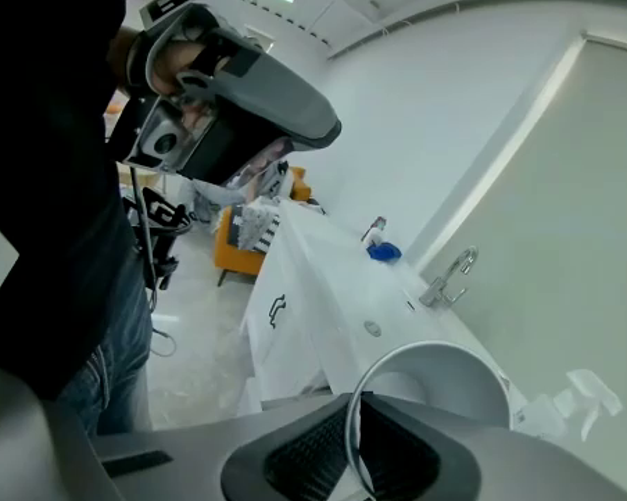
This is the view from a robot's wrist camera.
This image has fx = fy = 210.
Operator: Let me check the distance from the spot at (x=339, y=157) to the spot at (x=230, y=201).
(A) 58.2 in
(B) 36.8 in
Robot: B
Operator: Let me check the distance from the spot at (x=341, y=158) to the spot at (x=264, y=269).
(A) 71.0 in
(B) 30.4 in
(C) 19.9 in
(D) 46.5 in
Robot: D
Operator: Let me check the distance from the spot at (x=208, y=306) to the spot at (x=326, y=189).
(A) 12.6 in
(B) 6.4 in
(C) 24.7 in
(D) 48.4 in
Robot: D
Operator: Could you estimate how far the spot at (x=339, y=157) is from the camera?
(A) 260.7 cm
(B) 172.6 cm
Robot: B
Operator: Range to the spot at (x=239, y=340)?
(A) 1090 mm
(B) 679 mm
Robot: A
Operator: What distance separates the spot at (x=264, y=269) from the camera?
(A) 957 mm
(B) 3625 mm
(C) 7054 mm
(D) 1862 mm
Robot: A
